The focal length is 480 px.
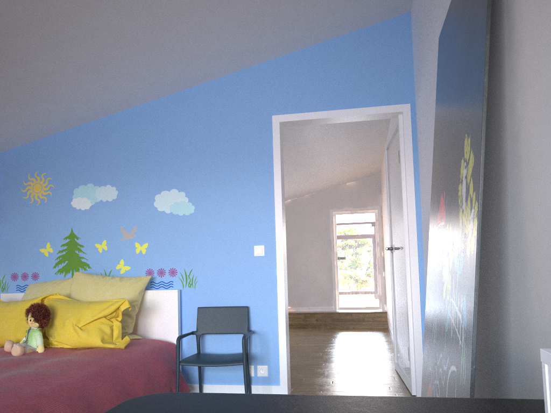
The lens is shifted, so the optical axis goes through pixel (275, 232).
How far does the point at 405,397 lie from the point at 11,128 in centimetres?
390

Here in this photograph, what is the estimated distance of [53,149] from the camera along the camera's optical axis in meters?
4.02

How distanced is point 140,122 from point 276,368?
2.23 m

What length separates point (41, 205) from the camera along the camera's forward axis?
401cm

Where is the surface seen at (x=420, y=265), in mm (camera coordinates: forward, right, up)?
(3421, 1041, -239)

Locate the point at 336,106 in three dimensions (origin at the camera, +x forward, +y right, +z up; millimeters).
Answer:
(3605, 462, 954)

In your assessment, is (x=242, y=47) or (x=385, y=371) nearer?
(x=242, y=47)

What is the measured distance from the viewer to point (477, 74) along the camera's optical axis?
1.36m

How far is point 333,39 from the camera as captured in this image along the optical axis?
3.64 m

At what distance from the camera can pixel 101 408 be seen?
244 centimetres

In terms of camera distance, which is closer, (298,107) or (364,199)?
(298,107)

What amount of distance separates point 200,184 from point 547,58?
116 inches

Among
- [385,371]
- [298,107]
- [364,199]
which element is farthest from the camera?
[364,199]

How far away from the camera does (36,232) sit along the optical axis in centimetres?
400

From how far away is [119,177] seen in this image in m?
3.90

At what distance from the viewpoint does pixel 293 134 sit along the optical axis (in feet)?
18.9

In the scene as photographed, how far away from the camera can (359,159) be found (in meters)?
8.12

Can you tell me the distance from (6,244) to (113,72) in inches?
71.9

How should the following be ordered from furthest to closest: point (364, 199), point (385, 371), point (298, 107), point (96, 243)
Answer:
point (364, 199)
point (385, 371)
point (96, 243)
point (298, 107)

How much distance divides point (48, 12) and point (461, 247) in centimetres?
242

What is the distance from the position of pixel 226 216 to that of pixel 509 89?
8.55 feet

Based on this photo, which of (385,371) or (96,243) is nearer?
(96,243)

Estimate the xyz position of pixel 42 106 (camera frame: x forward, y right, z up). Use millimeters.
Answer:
(3519, -1723, 931)
